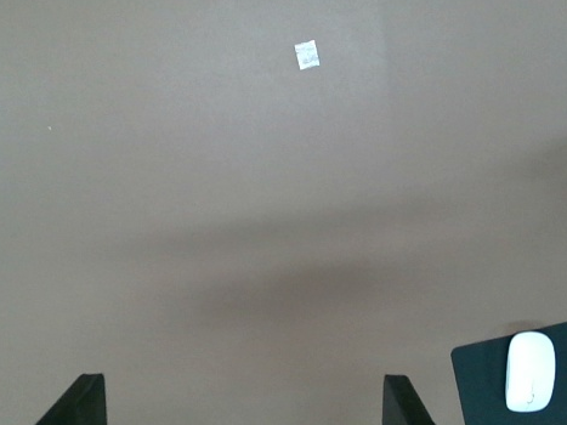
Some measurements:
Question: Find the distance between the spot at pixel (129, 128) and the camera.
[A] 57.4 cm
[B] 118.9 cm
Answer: A

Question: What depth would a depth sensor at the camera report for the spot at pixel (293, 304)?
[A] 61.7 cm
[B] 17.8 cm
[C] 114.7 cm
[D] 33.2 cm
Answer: A

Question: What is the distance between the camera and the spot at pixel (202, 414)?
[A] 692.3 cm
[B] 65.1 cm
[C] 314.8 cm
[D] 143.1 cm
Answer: B

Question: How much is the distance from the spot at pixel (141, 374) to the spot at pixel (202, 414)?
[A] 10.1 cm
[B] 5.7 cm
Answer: A

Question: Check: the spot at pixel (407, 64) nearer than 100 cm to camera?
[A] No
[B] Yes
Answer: B

